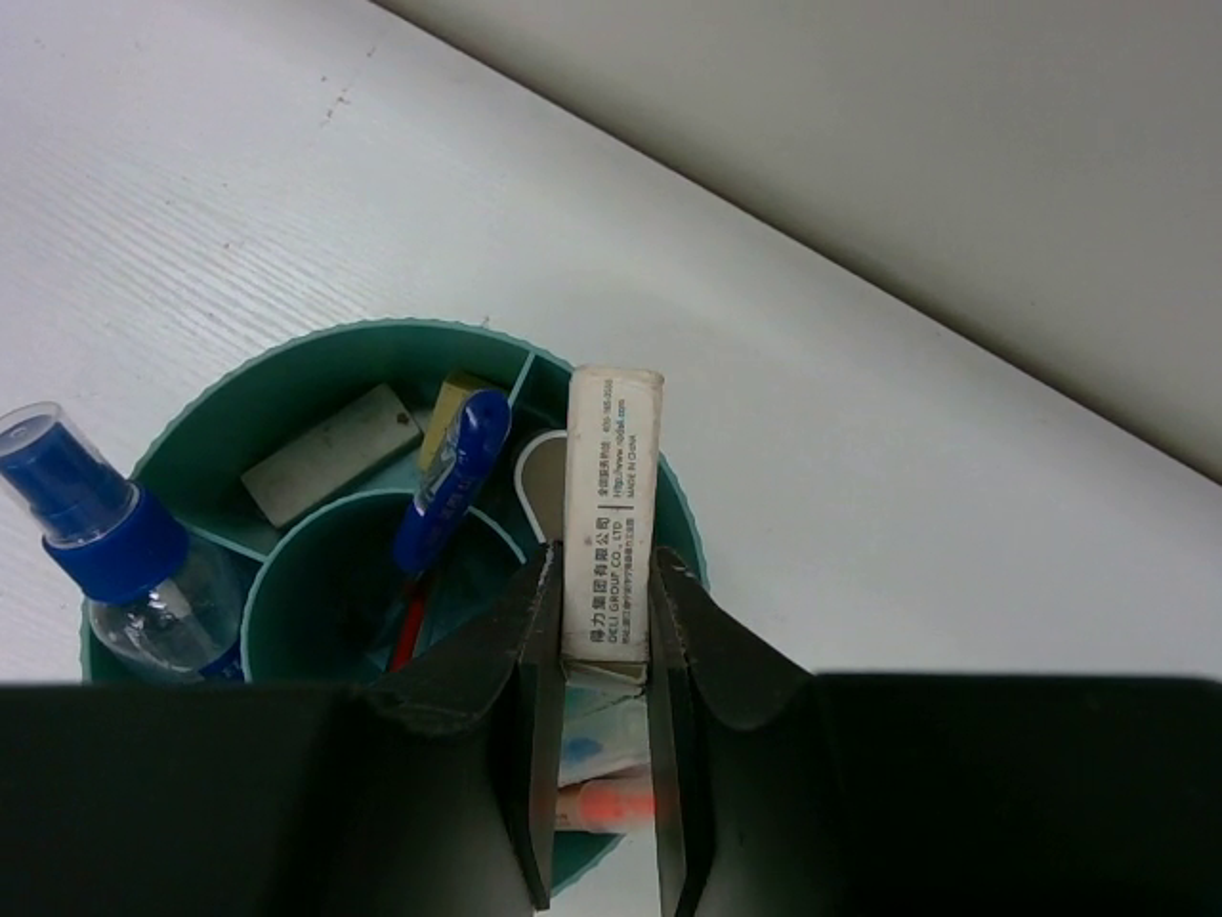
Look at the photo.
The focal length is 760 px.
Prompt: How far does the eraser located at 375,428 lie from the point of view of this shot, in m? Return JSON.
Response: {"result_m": 0.233}

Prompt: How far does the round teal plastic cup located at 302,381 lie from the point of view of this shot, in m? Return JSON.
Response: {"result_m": 0.204}

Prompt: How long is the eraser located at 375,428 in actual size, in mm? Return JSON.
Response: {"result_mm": 53}

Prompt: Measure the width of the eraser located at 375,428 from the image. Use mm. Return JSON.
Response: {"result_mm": 20}

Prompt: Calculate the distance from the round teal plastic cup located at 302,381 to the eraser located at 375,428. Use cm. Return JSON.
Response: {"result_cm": 3.4}

